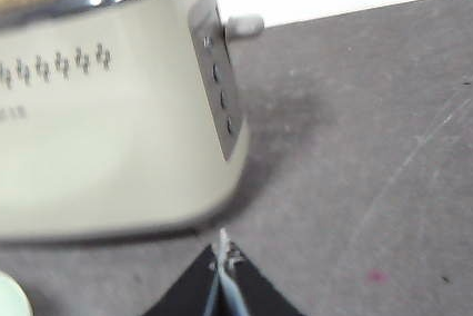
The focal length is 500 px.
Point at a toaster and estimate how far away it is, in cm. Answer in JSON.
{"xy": [78, 114], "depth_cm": 31.9}
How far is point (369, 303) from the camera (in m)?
0.28
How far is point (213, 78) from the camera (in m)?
0.35
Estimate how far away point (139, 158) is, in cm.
33.3
